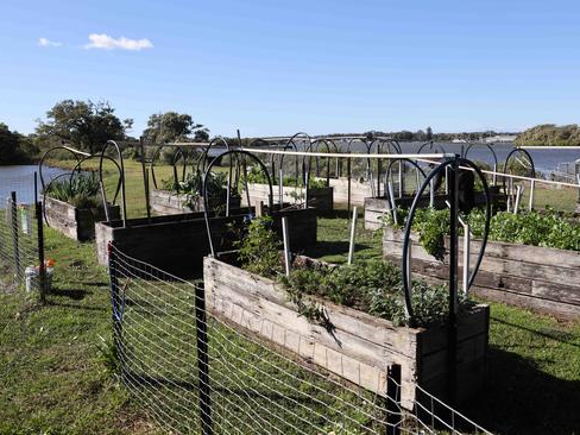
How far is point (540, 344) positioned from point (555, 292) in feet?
2.92

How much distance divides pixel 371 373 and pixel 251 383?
984mm

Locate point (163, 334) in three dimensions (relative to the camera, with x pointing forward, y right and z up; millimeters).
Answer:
(5225, -1248, -1156)

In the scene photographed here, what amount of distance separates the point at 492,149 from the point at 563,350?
360 inches

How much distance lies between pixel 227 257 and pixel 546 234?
3613 millimetres

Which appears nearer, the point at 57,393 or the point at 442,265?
the point at 57,393

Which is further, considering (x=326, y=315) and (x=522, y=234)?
(x=522, y=234)

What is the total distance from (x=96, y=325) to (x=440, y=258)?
4.00m

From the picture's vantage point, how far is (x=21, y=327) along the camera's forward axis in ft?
18.1

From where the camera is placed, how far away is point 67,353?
4.85 m

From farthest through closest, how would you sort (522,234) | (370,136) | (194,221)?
(370,136) → (194,221) → (522,234)

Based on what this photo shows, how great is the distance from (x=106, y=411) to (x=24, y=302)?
3050 millimetres

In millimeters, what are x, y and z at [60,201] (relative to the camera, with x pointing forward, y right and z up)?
(11212, -4844, 338)

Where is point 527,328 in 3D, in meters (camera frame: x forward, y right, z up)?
(5.04, 2.30, -1.08)

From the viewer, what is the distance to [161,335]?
17.1 feet

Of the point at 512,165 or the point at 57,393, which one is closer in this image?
the point at 57,393

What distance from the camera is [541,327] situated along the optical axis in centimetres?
505

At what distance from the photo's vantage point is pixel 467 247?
14.0ft

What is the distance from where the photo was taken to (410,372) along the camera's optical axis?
3401 mm

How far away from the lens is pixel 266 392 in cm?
395

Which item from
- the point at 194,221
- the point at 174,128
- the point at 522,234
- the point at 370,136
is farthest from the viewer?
the point at 174,128

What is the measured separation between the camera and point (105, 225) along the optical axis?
820 centimetres

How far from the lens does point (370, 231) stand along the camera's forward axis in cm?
1071
